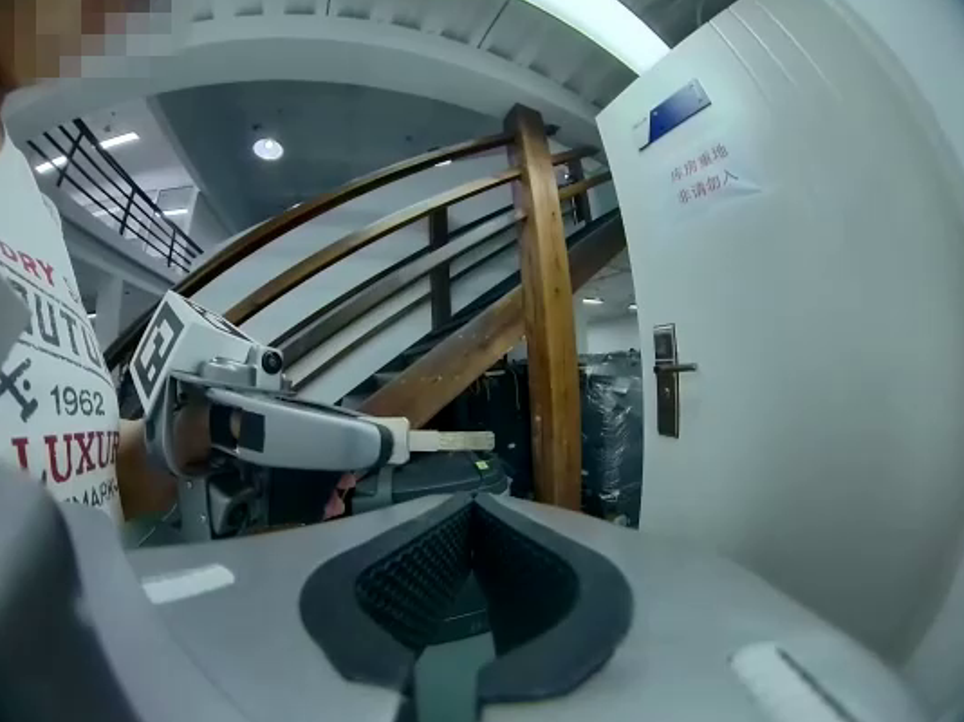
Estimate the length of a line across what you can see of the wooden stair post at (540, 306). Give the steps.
Actual size: about 20.1 cm
Opposite edges: (523, 308), (570, 305)
Apparent size = sqrt((570 - 523)^2 + (308 - 305)^2) = 47 px
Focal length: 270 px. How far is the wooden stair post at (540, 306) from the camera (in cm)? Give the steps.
Depth = focal length * actual size / apparent size = 270 * 20.1 / 47 = 115.5 cm
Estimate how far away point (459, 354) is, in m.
1.063
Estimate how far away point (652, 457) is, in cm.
80.3
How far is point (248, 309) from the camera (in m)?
0.655
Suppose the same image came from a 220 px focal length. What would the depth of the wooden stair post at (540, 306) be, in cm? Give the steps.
Depth = focal length * actual size / apparent size = 220 * 20.1 / 47 = 94.1 cm
